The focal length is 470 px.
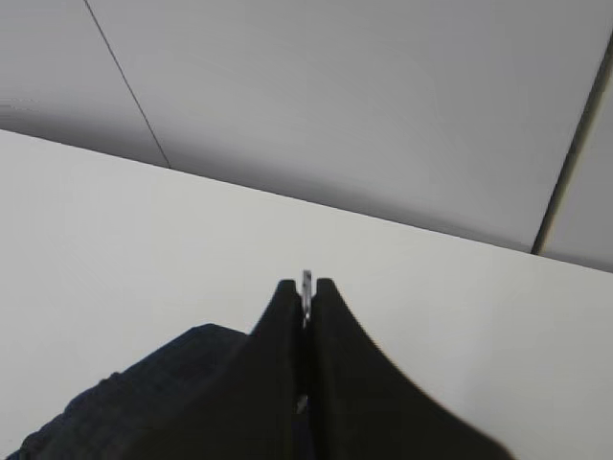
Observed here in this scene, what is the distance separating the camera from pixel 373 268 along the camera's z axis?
402mm

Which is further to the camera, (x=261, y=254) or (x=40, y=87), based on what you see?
(x=40, y=87)

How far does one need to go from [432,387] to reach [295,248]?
0.537ft

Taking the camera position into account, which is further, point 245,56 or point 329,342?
point 245,56

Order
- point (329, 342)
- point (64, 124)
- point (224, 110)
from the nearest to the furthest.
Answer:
1. point (329, 342)
2. point (224, 110)
3. point (64, 124)

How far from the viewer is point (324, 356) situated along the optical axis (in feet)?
0.277

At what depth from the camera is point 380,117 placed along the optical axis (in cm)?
38.2

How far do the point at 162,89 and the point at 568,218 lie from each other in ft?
1.275

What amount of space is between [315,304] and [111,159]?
1.651ft

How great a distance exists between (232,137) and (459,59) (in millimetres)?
251

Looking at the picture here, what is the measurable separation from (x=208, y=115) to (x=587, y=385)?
0.393 metres

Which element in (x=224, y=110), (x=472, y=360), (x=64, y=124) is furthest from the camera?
(x=64, y=124)

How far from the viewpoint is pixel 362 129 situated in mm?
401

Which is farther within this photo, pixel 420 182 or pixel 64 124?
pixel 64 124

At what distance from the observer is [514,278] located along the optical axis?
14.93 inches

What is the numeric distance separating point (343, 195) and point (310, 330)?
1.253 feet

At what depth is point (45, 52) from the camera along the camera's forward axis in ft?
1.661

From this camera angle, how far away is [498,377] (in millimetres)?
330

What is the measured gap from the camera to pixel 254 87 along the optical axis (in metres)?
0.418

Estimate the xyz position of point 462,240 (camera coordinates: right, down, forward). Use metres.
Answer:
(0.133, 0.024, 0.409)

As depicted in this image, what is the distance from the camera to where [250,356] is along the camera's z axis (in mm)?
83

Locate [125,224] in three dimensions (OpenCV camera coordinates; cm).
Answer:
(-18.4, 1.2, 47.4)

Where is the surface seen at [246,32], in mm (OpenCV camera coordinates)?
(-49, -143, 375)
